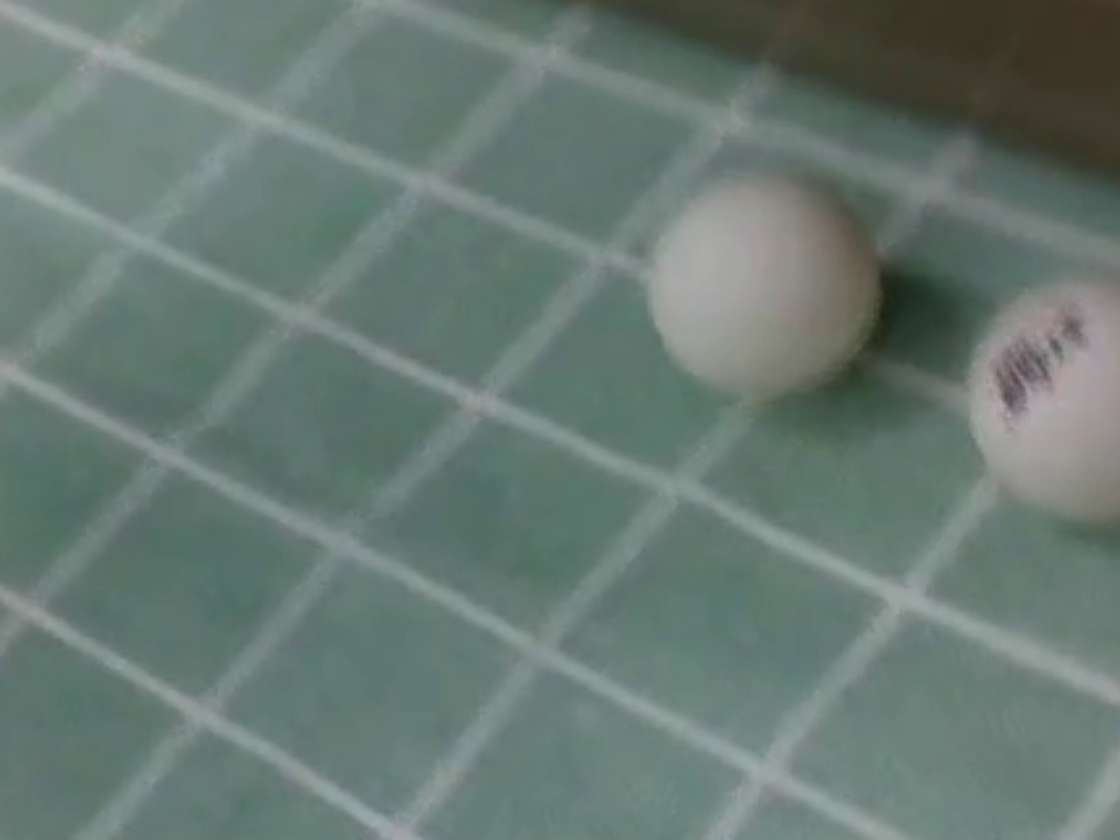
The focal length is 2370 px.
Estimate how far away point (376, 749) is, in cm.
41.3
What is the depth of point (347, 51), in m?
0.533
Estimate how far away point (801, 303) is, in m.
0.409
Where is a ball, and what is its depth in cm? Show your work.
Pixel: (1102, 395)
Endpoints: (1099, 282), (1099, 521)
Apparent span = 521 - 282 = 239 px
Real span ≈ 3.8 cm
Distance = focal length × real span / apparent span = 2370 × 3.8 / 239 = 37.7 cm
